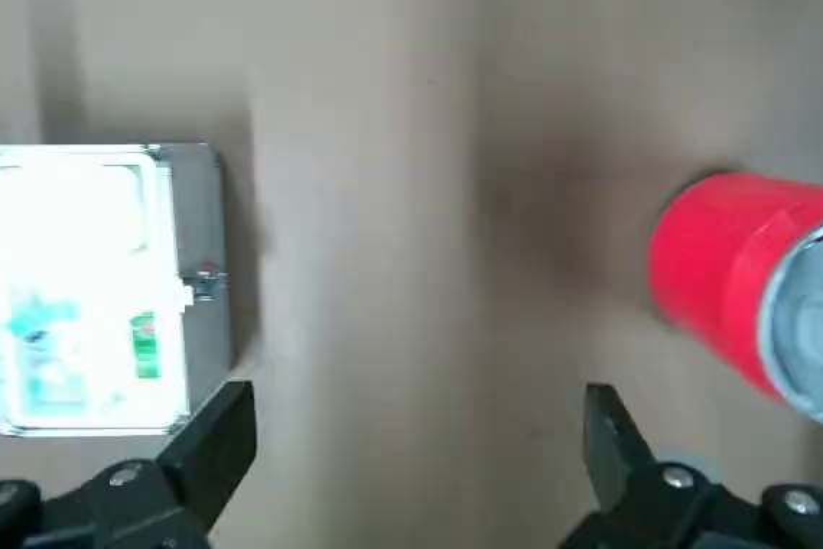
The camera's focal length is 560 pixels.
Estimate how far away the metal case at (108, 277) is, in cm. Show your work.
Actual span ≈ 25.5 cm
Endpoints: (106, 146), (111, 433)
Span in pixels = √((111 - 106)² + (433 - 146)²) = 287 px
Depth = focal length · actual span / span in pixels = 560 · 25.5 / 287 = 49.8 cm
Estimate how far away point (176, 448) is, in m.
0.11
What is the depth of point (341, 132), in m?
0.57
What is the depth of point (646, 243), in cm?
59.5
